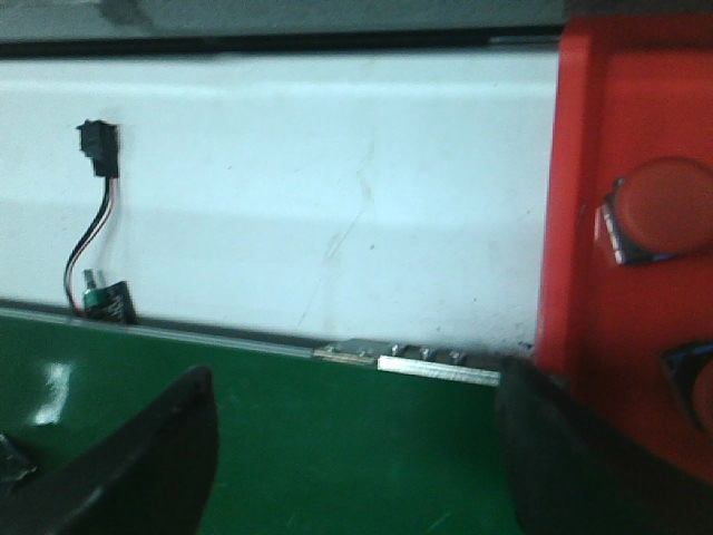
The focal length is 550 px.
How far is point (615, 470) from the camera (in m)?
0.073
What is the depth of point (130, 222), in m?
0.374
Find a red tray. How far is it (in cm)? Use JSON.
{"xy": [635, 94], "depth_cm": 28.5}
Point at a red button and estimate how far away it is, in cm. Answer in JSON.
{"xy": [664, 197], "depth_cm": 20.8}
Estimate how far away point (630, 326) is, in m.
0.275
